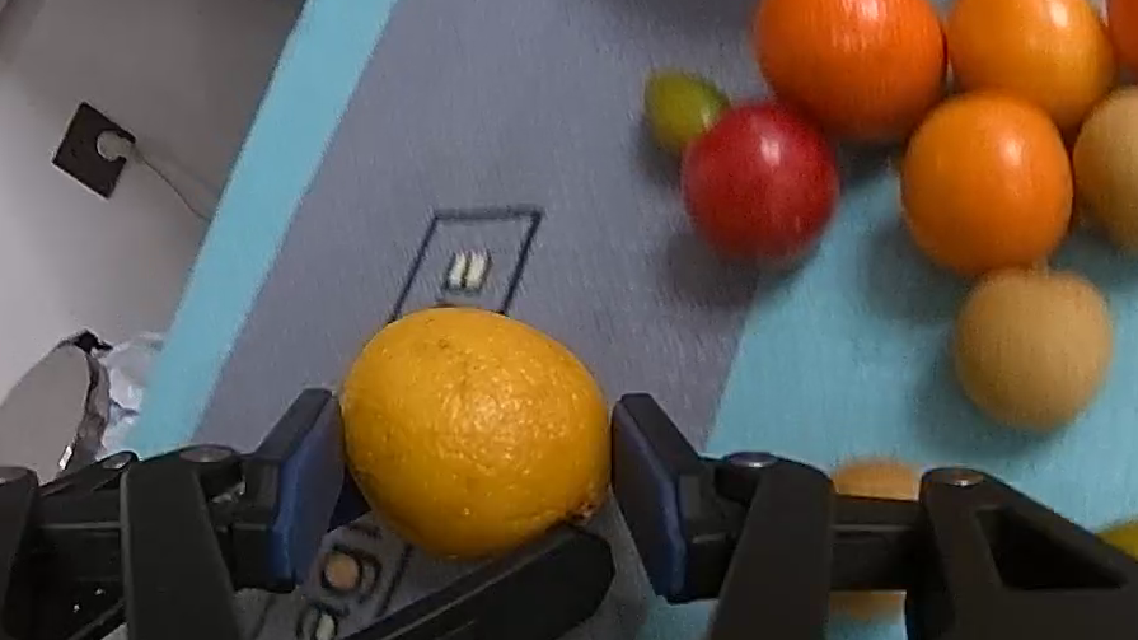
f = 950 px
- If a caption for this image read 'the lemon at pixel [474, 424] is on the left, the small yellow fruit at pixel [1033, 339] is on the right', would the caption contain an error?
A. yes
B. no
- B
- If a pan meant to centre the small yellow fruit at pixel [1033, 339] went the wrong way, which edge of the view would the small yellow fruit at pixel [1033, 339] drift toward, left or right?
A. left
B. right
- B
